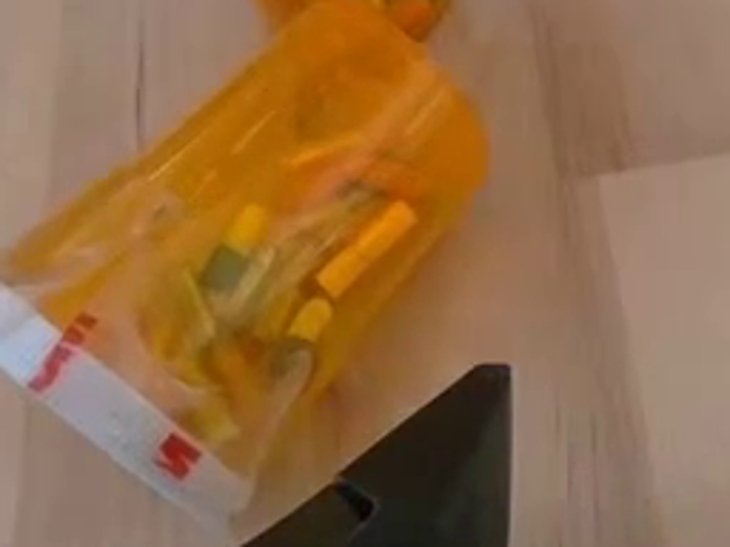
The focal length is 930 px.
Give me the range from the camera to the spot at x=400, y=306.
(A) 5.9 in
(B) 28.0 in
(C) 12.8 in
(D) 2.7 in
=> (A)
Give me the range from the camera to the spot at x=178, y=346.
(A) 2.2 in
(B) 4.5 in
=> (B)
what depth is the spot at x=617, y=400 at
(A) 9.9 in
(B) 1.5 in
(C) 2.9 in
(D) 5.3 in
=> (D)
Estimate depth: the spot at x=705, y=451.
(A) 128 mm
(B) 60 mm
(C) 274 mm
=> (A)
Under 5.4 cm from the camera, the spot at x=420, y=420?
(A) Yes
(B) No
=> (B)
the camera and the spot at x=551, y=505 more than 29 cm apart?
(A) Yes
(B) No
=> (B)
